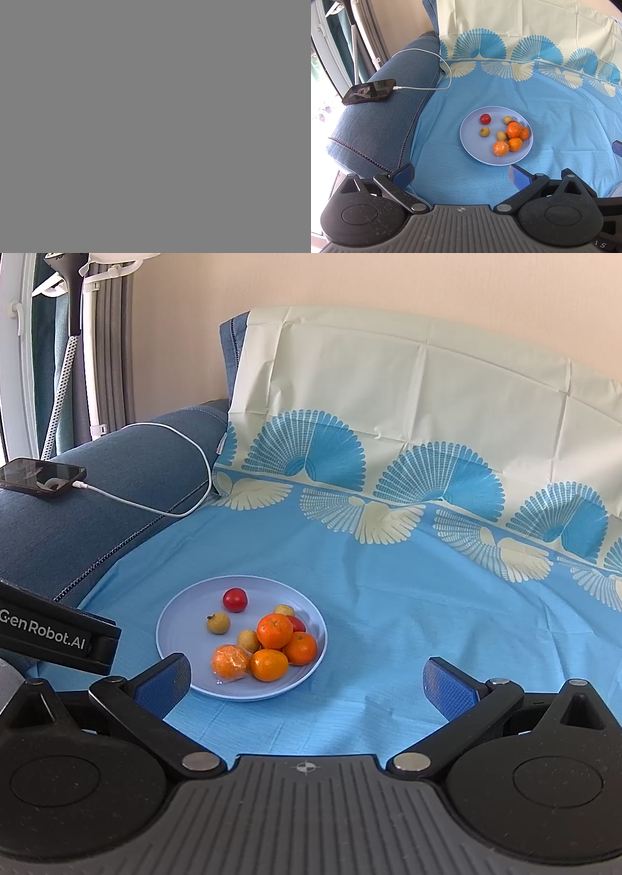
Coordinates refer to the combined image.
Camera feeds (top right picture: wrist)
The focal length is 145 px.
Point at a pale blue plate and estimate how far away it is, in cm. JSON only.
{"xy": [472, 143], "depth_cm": 37.4}
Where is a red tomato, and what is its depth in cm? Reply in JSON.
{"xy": [485, 118], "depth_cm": 40.4}
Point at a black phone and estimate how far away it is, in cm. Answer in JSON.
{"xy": [369, 91], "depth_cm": 30.5}
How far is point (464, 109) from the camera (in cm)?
46.4
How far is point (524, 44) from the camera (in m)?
0.548
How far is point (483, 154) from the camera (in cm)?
35.3
